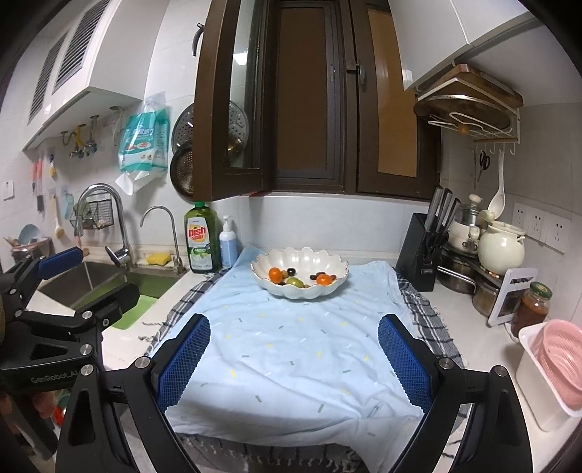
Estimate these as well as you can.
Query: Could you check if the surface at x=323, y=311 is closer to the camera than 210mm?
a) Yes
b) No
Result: b
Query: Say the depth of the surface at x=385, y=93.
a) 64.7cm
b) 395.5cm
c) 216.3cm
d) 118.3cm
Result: a
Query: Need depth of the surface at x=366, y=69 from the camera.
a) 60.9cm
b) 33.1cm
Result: a
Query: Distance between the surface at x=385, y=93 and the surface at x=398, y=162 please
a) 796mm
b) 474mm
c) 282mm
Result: c
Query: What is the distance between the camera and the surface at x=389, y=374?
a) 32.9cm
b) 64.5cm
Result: a
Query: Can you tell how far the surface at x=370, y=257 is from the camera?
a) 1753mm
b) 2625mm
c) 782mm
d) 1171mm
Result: c
